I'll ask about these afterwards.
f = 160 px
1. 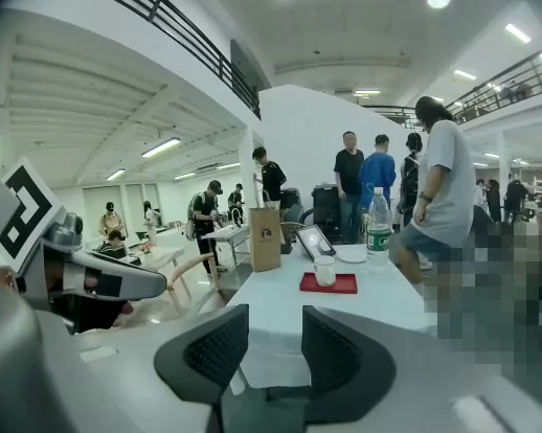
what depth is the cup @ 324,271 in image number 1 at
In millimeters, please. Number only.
480

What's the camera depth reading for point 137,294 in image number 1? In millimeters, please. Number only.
116

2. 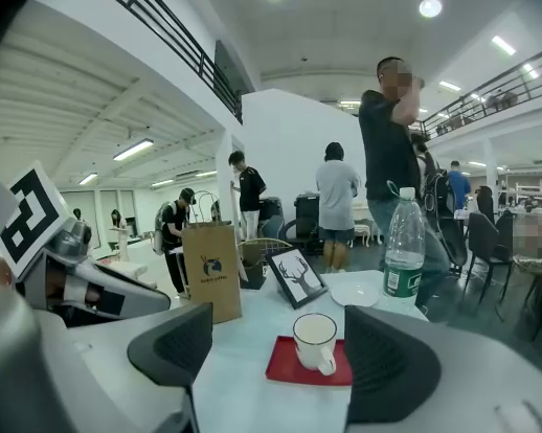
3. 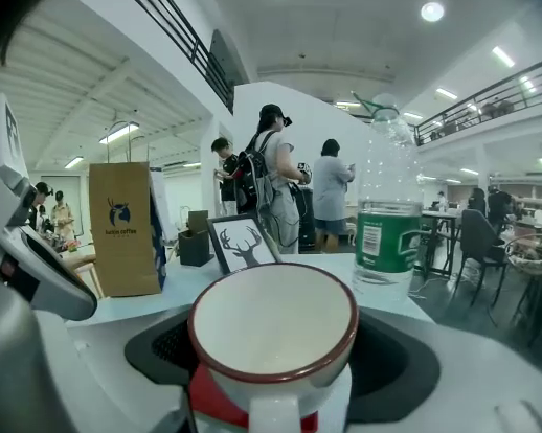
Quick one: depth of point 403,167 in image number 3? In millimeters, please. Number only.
147

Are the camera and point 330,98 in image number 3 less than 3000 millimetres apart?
No

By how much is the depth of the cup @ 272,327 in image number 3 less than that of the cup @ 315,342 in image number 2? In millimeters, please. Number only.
146

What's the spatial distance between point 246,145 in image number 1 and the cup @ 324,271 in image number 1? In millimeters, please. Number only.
2945

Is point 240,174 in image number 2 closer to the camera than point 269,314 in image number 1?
No

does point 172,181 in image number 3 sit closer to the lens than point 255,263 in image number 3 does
No

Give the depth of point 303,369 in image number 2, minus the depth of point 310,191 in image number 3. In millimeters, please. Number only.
-2130

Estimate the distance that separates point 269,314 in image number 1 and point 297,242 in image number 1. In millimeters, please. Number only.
460

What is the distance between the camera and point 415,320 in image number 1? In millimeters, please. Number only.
259

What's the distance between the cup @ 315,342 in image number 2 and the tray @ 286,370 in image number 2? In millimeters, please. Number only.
105

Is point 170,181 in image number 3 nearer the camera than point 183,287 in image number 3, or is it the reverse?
point 183,287 in image number 3

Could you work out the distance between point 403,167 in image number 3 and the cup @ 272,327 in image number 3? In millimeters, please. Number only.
205

